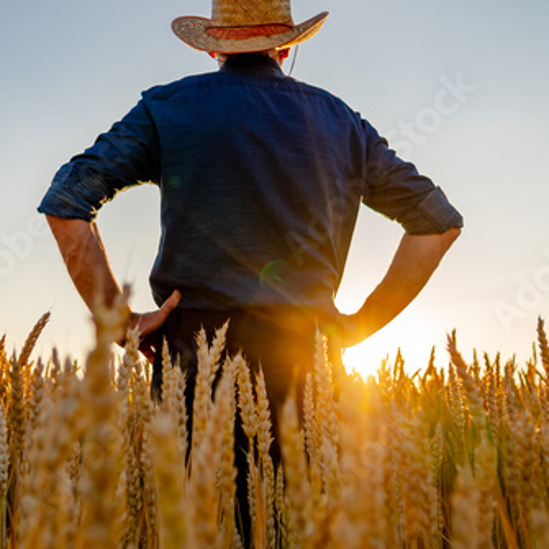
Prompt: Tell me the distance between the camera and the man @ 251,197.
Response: About 184 centimeters

